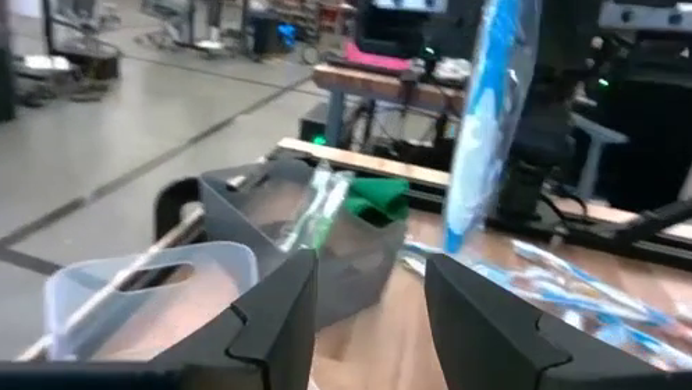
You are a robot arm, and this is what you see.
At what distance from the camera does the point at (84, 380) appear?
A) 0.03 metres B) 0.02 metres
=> A
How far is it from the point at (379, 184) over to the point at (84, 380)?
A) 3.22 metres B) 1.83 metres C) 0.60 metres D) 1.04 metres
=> C
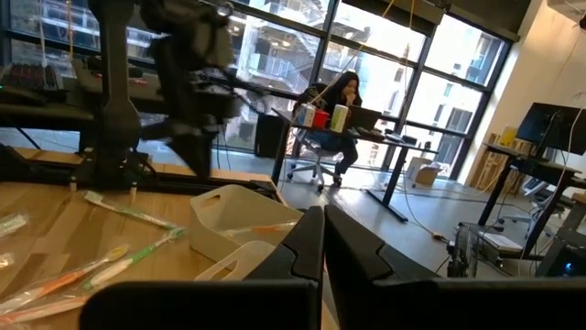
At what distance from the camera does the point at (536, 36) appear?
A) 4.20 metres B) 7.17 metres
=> A
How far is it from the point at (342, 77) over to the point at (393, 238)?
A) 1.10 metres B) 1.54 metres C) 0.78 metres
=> B
